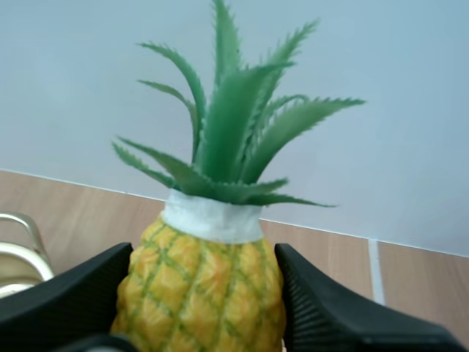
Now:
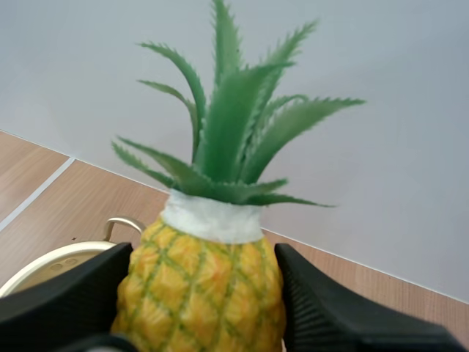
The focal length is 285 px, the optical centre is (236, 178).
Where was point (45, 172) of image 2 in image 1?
out of view
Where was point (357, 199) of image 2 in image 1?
hidden
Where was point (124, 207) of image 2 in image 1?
[24, 205]
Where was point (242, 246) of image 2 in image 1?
moved
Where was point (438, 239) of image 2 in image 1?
[318, 183]
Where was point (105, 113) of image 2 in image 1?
out of view
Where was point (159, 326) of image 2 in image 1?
moved
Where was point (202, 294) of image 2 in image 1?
moved
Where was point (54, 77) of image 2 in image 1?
out of view
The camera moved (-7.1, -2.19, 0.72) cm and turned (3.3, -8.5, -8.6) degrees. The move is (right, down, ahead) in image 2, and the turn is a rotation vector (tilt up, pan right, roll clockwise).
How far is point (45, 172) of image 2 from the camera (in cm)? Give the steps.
In image 1: out of view, so can't triangulate
Depth by eye ≈ 45.5 cm
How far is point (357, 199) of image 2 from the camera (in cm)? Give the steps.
In image 1: hidden, so can't triangulate
Depth by eye ≈ 27.8 cm
